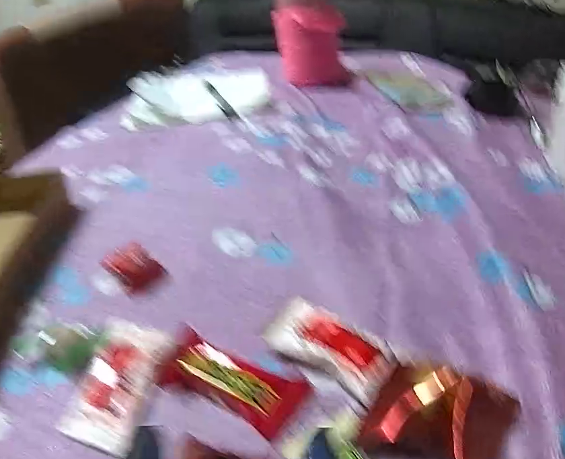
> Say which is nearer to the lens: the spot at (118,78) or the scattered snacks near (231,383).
The scattered snacks near (231,383)
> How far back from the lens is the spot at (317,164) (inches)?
13.6 inches
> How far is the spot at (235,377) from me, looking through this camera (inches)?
7.0 inches
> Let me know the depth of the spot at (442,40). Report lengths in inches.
47.5 inches
